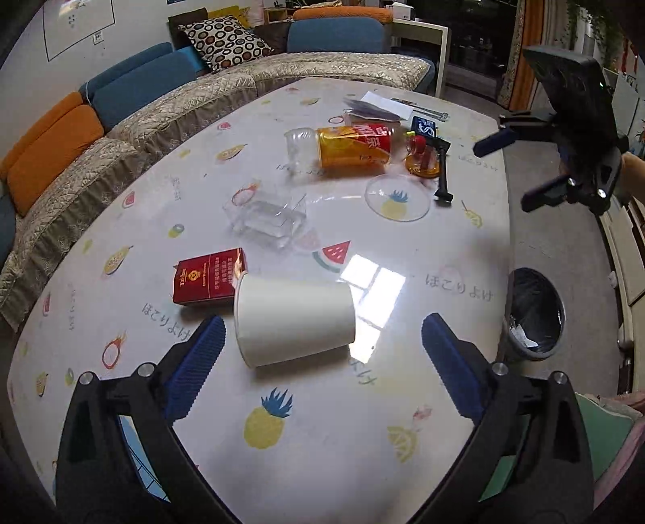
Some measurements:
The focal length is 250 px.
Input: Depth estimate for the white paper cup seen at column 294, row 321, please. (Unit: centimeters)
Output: 17.1
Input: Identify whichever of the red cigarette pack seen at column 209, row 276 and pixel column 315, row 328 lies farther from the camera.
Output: red cigarette pack seen at column 209, row 276
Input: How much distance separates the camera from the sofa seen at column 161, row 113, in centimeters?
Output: 79.9
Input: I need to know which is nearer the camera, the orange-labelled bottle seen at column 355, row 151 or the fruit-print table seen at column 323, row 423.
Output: fruit-print table
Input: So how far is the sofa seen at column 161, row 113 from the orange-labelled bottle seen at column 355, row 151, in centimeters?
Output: 102.0
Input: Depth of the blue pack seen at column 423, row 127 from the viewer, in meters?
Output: 0.414
